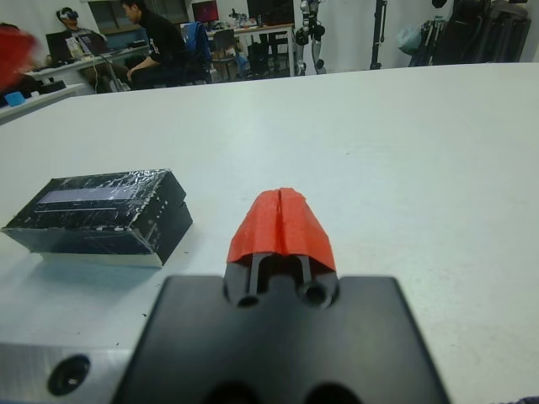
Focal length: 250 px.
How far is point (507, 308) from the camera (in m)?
0.121
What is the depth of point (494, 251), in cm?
15.0
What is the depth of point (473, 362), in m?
0.103
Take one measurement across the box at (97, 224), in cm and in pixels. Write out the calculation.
Actual span ≈ 6.3 cm
Opposite edges: (97, 174), (97, 262)
Apparent span = 262 − 174 = 88 px
